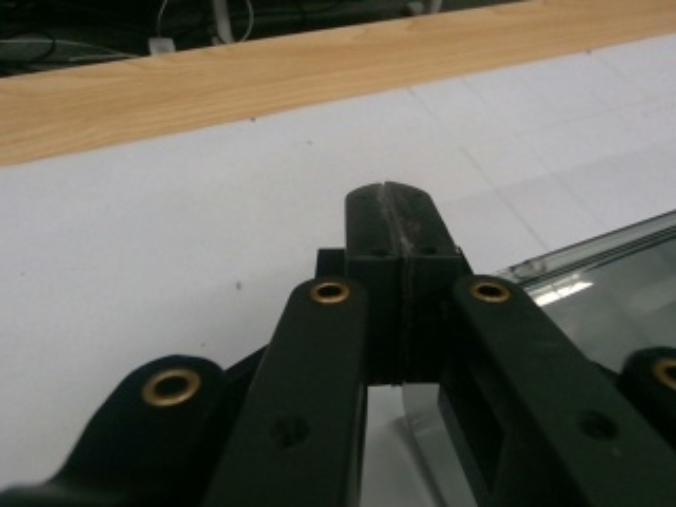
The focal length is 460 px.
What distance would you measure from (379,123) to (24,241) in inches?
5.83

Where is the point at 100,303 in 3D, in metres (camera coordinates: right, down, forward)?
(-0.077, 0.016, 0.153)

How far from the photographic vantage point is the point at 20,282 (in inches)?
6.15

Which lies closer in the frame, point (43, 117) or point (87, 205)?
point (87, 205)

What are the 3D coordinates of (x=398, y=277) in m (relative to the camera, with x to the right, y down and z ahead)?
(0.011, 0.005, 0.085)

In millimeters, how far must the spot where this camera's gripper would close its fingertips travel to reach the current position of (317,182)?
86

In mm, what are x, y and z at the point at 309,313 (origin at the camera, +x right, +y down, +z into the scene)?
(-4, 10, 73)

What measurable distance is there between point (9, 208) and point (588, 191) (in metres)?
0.229

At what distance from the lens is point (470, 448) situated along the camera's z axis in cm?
7.2

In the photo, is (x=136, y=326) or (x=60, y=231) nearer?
(x=136, y=326)

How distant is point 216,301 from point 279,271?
23mm

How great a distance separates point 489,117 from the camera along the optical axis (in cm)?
21.7

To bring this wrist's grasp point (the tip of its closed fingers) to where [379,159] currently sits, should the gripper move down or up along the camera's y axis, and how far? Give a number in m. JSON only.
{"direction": "up", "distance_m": 0.036}

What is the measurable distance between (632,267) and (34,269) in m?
0.214

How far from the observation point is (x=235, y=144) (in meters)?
0.200

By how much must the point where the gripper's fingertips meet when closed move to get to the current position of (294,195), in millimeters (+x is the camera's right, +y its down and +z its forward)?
(-27, -19, 76)

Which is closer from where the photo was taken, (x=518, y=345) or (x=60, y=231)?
(x=518, y=345)

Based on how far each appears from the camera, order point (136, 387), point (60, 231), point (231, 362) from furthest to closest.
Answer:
point (60, 231)
point (231, 362)
point (136, 387)

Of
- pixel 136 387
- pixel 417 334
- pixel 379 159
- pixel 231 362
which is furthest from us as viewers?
pixel 379 159

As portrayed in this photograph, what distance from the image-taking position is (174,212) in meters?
0.176

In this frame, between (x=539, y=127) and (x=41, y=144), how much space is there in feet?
0.744

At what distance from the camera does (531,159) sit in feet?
0.657

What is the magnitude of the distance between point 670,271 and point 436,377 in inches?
5.32

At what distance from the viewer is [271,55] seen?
252 millimetres

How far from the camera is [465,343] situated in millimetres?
71

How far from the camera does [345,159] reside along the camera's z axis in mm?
196

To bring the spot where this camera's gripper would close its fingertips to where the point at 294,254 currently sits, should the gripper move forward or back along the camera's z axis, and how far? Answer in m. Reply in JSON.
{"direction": "forward", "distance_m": 0.059}
